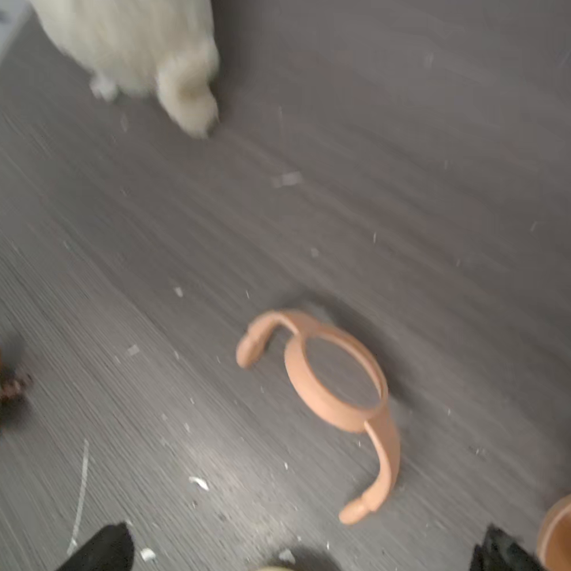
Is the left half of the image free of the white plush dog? no
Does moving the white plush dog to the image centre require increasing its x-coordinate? yes
